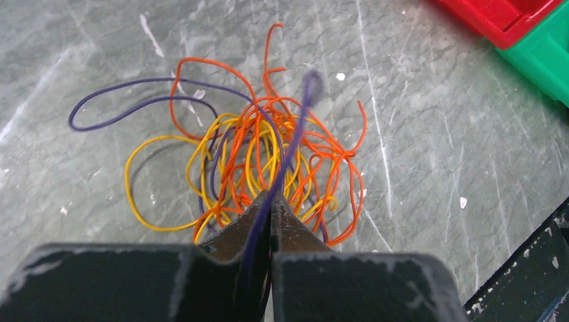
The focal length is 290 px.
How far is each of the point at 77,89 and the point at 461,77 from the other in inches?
12.46

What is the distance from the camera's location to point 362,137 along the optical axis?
23.2 centimetres

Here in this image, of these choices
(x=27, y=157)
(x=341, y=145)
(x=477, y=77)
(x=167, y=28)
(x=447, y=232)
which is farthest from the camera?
(x=477, y=77)

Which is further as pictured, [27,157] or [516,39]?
[516,39]

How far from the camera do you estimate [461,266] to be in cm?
25.2

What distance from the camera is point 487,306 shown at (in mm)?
256

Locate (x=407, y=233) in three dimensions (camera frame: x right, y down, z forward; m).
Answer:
(0.102, 0.058, 0.238)

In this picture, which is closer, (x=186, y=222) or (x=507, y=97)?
(x=186, y=222)

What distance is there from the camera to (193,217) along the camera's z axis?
186 mm

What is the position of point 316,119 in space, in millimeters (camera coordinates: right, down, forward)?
(25, -33, 219)

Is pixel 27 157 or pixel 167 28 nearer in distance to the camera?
pixel 27 157

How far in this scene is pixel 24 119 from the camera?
163mm

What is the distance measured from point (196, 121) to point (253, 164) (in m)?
0.048

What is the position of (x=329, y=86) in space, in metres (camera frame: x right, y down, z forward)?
(0.036, -0.060, 0.229)

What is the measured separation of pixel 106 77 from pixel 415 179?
0.241m

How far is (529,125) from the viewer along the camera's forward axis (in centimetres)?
30.2

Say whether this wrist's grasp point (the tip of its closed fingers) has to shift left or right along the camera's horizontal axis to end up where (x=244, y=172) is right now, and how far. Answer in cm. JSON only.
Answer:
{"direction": "left", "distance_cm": 2.0}

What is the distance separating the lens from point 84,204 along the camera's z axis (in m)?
0.167

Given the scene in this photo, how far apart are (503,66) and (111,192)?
375mm

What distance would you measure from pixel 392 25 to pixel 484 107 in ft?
0.410

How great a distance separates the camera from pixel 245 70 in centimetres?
20.8

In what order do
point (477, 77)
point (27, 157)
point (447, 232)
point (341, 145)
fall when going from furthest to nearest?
point (477, 77), point (447, 232), point (341, 145), point (27, 157)

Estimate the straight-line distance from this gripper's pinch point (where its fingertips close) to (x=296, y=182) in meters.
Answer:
0.062

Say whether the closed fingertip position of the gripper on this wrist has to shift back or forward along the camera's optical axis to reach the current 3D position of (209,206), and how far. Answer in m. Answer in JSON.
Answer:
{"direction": "forward", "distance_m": 0.038}

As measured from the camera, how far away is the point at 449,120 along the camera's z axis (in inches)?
10.48

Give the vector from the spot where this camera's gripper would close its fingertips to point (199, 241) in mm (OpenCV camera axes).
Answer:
(-48, 33, 37)

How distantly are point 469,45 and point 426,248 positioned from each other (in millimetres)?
204
